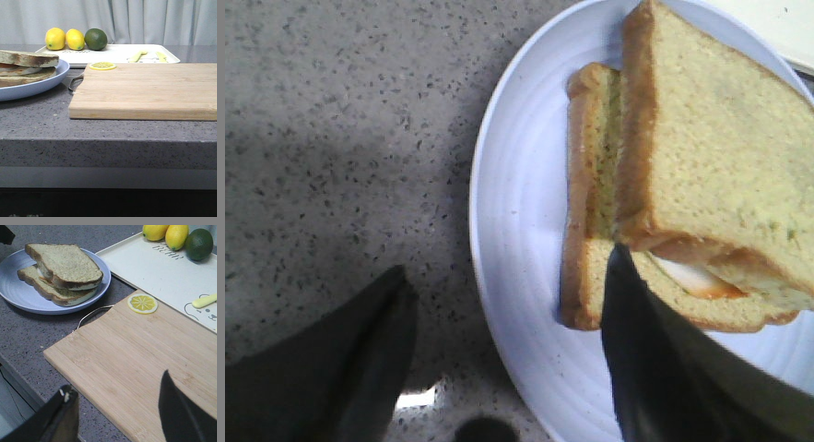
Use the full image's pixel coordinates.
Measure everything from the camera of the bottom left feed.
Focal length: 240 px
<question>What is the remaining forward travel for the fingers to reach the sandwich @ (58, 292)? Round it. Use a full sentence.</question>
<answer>The forward distance from the fingertips along the gripper's pointing direction to the sandwich @ (58, 292) is 35 centimetres.</answer>
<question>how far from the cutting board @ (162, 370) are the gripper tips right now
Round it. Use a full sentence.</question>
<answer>From the fingertips, the distance to the cutting board @ (162, 370) comes to 25 centimetres.</answer>
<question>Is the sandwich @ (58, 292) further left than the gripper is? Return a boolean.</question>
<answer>True</answer>
